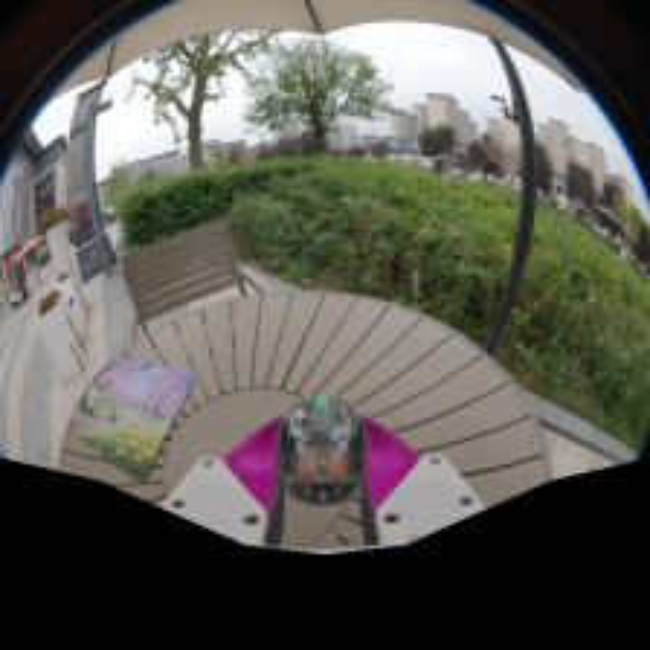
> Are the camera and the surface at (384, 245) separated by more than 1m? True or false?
true
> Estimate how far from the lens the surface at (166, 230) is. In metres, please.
roughly 2.70m
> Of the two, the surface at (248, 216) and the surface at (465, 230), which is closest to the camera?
the surface at (465, 230)
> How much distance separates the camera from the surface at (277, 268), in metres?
roughly 2.42m
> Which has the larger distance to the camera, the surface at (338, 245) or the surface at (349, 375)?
the surface at (338, 245)
